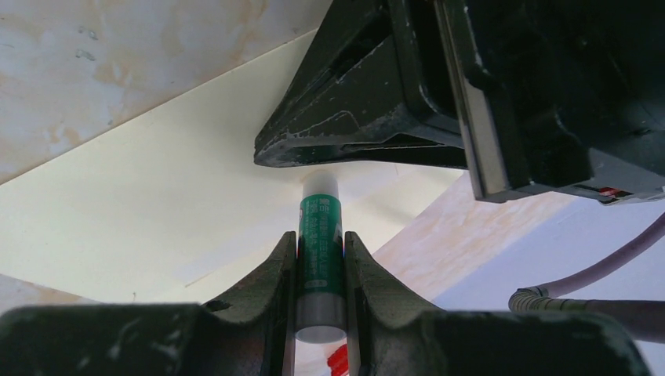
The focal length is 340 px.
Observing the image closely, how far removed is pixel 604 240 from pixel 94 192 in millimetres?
465

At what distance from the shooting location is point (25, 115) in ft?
0.325

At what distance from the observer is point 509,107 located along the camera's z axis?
0.057m

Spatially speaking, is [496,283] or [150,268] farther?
[496,283]

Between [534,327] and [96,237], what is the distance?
0.169 meters

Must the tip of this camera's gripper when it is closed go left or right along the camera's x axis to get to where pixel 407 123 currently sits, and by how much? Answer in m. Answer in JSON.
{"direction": "right", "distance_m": 0.019}

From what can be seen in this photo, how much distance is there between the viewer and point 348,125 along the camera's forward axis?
0.275 feet

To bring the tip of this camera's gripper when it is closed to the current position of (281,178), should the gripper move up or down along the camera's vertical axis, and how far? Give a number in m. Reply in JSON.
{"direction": "up", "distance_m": 0.026}

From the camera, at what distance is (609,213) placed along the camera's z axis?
0.370m

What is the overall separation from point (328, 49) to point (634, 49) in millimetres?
68

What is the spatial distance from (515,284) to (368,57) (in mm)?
446

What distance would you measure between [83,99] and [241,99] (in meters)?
0.048

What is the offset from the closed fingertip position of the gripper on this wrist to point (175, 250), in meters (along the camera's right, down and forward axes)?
(-0.078, 0.011, 0.027)

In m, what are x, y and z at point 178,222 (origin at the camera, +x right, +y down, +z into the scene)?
(-0.073, 0.015, 0.160)

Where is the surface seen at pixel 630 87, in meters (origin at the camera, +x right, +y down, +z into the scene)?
(0.057, -0.020, 0.064)

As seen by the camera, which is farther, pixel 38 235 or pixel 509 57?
pixel 38 235

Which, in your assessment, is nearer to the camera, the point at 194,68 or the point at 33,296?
the point at 194,68

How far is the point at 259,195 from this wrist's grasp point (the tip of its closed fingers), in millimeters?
41

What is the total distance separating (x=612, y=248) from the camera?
1.199ft

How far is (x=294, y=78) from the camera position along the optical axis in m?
0.113

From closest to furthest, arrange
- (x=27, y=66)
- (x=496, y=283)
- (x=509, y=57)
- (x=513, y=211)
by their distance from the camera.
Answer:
1. (x=509, y=57)
2. (x=27, y=66)
3. (x=513, y=211)
4. (x=496, y=283)

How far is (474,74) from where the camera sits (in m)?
0.057

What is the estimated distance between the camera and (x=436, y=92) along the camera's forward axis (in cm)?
6.5

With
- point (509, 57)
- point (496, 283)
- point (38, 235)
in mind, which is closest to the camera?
point (509, 57)

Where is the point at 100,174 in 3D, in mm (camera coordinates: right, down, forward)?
(-86, -6, 124)

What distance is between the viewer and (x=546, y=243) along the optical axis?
412mm

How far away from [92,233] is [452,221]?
0.815 feet
